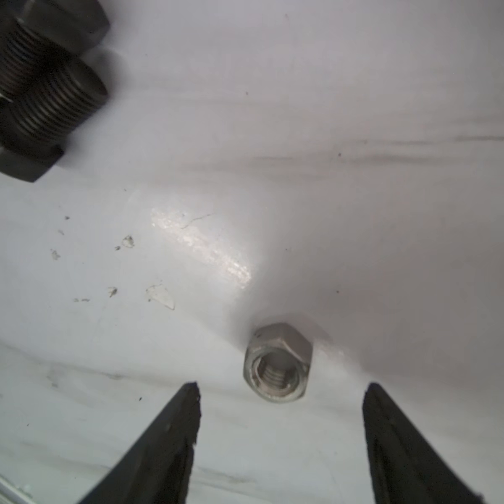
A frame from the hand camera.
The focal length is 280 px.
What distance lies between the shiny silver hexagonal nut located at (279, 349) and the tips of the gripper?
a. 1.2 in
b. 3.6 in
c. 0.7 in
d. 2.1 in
c.
